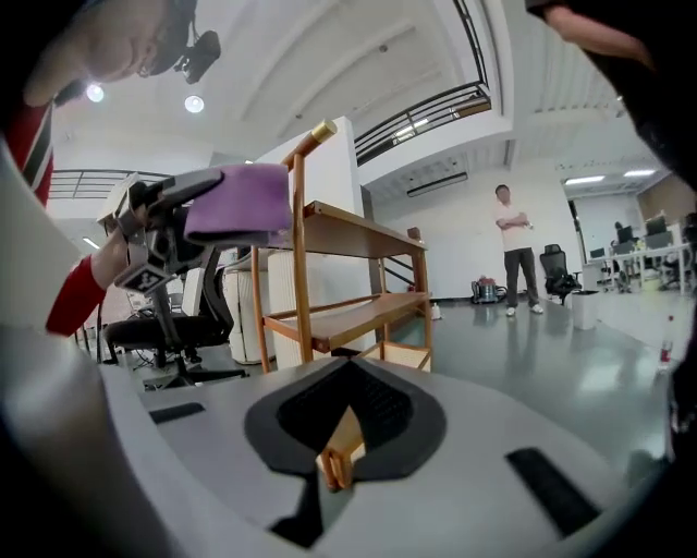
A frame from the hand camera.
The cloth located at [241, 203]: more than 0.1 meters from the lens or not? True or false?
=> True
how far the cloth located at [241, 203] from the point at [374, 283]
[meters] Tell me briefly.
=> 0.99 meters or so.
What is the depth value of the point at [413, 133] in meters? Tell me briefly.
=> About 2.21 meters.
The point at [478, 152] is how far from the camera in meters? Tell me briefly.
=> About 1.88 meters from the camera.
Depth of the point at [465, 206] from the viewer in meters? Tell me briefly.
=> Roughly 2.63 meters from the viewpoint.
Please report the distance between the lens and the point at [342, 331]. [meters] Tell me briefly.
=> Maybe 0.27 meters.
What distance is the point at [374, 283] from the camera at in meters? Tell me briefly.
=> Roughly 1.10 meters from the viewpoint.
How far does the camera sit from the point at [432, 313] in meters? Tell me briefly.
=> 1.95 meters.
